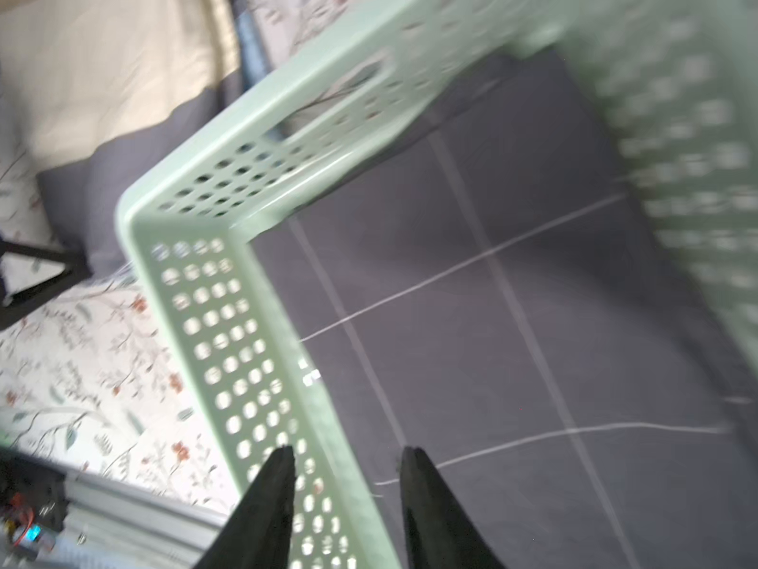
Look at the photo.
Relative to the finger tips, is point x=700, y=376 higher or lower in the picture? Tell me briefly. Point x=700, y=376 is higher in the picture.
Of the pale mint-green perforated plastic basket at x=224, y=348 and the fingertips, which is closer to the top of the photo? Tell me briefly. The pale mint-green perforated plastic basket at x=224, y=348 is closer to the top edge than the fingertips.
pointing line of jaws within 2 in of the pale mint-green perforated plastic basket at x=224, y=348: nope
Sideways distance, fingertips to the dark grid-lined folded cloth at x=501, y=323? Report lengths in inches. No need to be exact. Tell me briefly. 3 in to the right, approximately.
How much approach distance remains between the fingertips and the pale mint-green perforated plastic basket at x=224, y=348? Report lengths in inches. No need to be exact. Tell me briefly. 4 in more.
